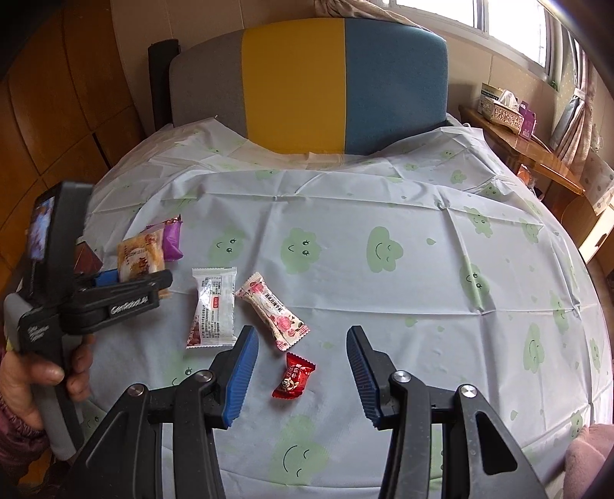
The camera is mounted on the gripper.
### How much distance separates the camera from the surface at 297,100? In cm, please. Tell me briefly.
67.4 centimetres from the camera.

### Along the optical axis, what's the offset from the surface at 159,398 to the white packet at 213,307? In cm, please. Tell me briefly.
It's 15.5 centimetres deeper.

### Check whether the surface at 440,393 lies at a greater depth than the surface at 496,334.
No

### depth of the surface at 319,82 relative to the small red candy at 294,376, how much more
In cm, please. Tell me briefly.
Depth difference is 44.1 centimetres.

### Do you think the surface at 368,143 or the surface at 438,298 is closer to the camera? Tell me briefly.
the surface at 438,298

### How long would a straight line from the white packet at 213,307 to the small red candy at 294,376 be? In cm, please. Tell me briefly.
I get 10.3 centimetres.

